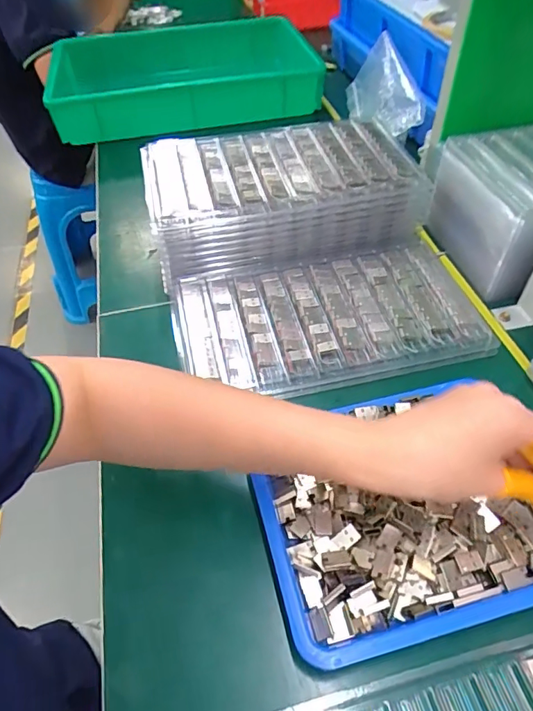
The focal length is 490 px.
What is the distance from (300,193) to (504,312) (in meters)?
0.243

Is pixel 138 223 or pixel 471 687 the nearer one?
pixel 471 687

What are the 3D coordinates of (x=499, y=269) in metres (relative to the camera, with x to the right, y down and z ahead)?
(0.233, -0.087, 0.493)

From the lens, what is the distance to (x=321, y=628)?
1.054 ft

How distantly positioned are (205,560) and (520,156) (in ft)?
1.764

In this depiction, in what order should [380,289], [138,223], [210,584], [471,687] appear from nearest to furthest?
1. [471,687]
2. [210,584]
3. [380,289]
4. [138,223]

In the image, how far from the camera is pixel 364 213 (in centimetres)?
53.1

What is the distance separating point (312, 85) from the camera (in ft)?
2.547

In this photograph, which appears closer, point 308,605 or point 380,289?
point 308,605

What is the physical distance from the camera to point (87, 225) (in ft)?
5.896

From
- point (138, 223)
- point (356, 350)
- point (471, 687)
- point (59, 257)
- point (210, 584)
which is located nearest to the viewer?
point (471, 687)

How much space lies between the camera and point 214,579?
375 mm

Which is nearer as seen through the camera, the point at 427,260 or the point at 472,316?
the point at 472,316

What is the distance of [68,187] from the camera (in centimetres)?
129.8

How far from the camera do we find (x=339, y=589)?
0.326 metres

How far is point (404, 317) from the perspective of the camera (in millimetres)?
484

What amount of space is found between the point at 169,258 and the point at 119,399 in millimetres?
230

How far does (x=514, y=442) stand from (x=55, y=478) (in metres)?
0.460

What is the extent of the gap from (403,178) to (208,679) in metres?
0.489

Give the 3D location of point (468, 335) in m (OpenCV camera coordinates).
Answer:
(0.193, -0.020, 0.470)

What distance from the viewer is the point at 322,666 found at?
293 mm

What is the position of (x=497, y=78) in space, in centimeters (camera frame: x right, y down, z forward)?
(25.3, -30.4, 54.0)

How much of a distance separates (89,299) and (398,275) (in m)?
1.273
